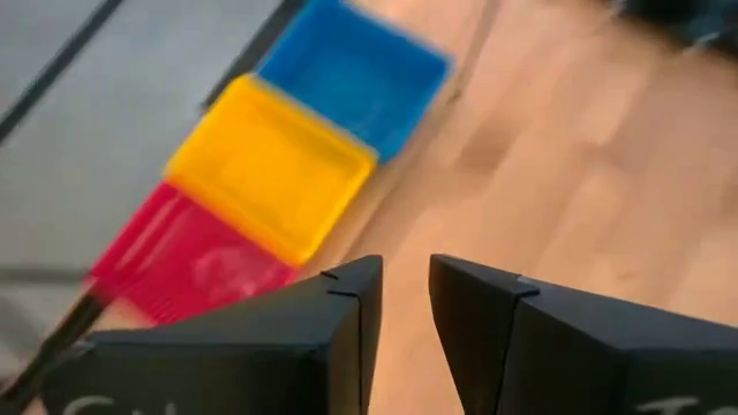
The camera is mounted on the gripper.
The z-distance from the camera to the yellow basket at pixel (268, 165) is three hundred ninety-five millimetres.
The width of the yellow basket at pixel (268, 165) is one hundred sixty millimetres.
Taking depth into account, the blue basket at pixel (349, 65) and the yellow basket at pixel (268, 165) are one hundred forty-nine millimetres apart.
The range from the camera to the blue basket at pixel (349, 65) is four hundred twenty-five millimetres.
